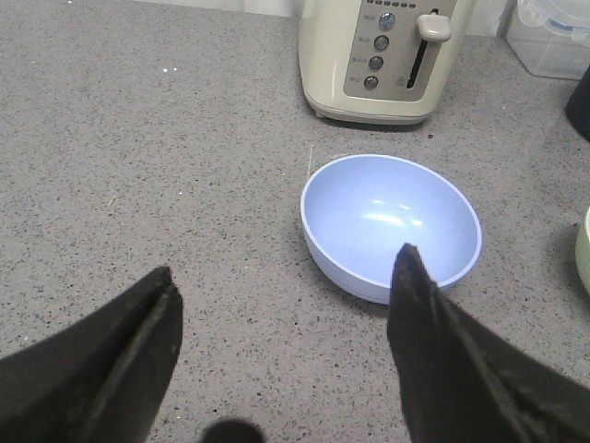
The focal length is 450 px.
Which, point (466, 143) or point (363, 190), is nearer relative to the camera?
point (363, 190)

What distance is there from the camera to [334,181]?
1.226 ft

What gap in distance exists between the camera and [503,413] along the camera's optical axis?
0.225 ft

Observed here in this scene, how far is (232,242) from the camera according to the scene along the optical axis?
371 millimetres

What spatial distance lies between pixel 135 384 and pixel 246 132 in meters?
0.41

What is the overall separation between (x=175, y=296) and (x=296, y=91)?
1.516 ft

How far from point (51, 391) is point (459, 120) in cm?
53.3

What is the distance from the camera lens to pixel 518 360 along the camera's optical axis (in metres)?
0.08

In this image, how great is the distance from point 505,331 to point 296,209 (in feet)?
0.63

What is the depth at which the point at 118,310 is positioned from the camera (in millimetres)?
86

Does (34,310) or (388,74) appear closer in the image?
(34,310)

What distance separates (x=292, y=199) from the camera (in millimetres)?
414

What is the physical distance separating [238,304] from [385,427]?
0.418ft

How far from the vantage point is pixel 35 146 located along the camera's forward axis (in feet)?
1.41

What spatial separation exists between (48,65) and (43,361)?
0.55 m

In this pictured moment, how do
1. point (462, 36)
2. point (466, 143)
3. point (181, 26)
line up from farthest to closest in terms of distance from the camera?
point (181, 26) → point (466, 143) → point (462, 36)

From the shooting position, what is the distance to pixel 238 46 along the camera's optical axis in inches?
23.71

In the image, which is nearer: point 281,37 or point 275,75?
point 275,75

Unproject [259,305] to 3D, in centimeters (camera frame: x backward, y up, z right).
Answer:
(-33.3, -7.6, -2.7)

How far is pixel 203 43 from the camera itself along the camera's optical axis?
599mm

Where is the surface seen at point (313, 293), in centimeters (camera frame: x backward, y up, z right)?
(-34.5, -7.1, 1.4)

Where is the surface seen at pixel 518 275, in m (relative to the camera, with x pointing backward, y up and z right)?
(-0.377, -0.062, 0.184)

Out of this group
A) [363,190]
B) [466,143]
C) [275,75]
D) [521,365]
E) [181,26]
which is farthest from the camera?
[181,26]
